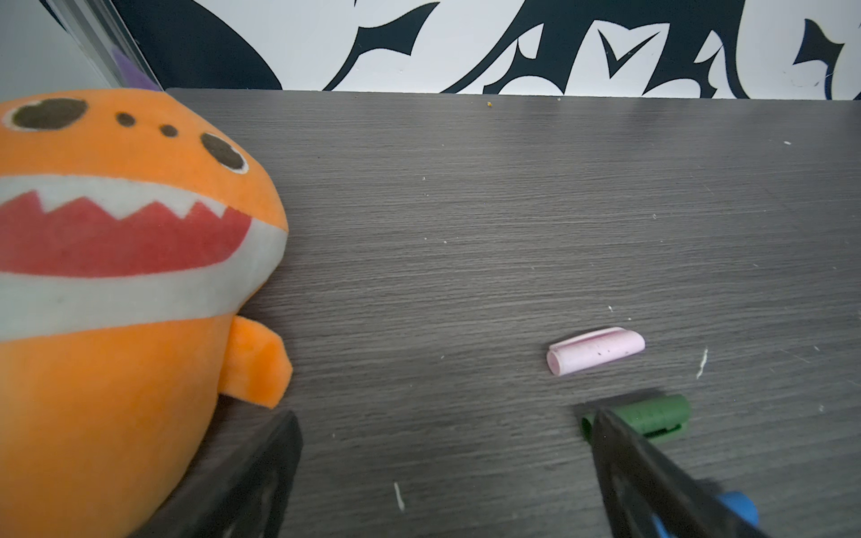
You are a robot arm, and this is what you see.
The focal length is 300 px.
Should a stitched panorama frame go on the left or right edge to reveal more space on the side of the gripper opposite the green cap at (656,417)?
left

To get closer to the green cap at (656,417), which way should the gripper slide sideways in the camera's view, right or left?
right

